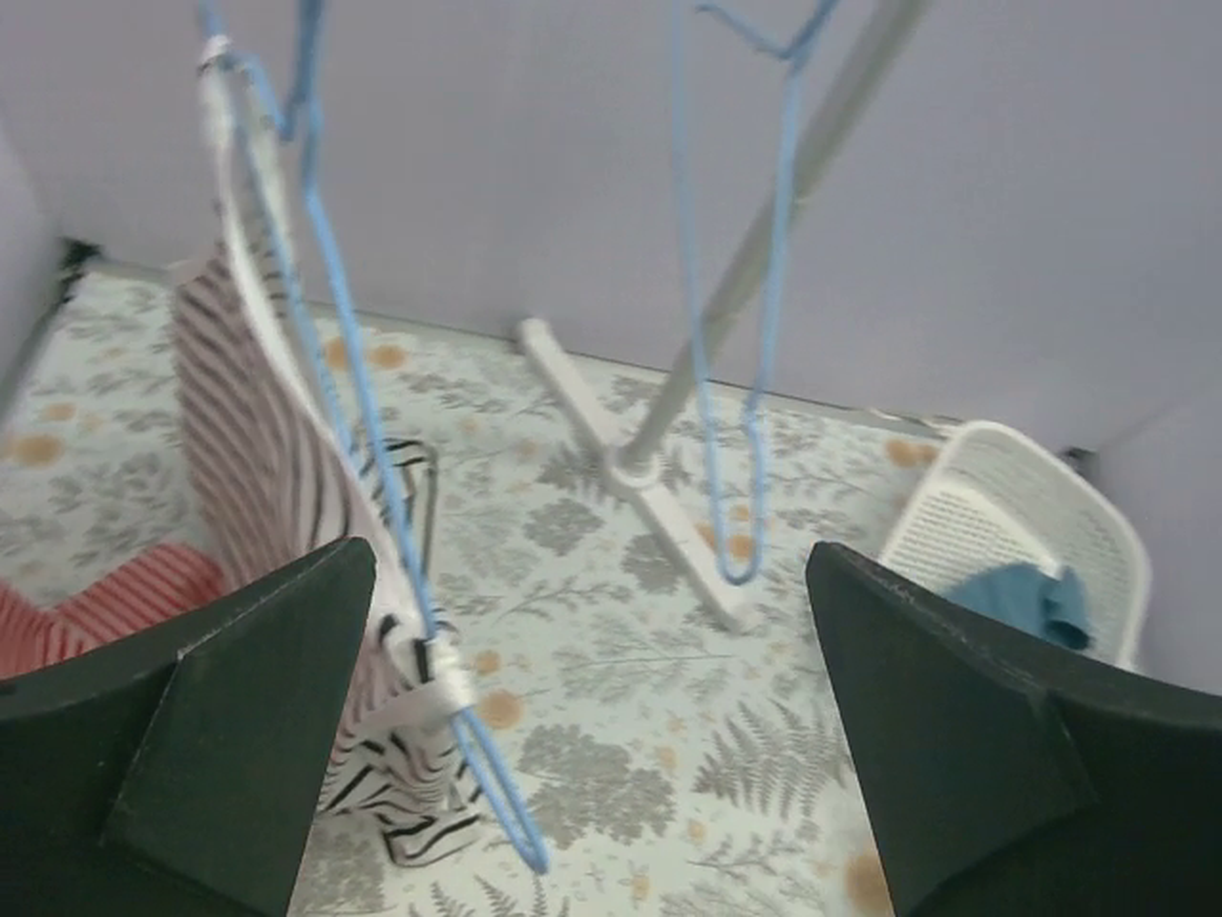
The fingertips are 47.5 centimetres off the table.
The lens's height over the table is 60.8 centimetres.
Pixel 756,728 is 0.0 centimetres above the table.
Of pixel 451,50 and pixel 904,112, pixel 904,112 is higher.
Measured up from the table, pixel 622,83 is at 29.0 centimetres.
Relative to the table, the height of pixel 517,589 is 0.0 centimetres.
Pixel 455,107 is 23.6 centimetres above the table.
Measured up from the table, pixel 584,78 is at 28.6 centimetres.
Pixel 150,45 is 22.2 centimetres above the table.
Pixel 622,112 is 26.8 centimetres above the table.
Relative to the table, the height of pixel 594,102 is 27.0 centimetres.
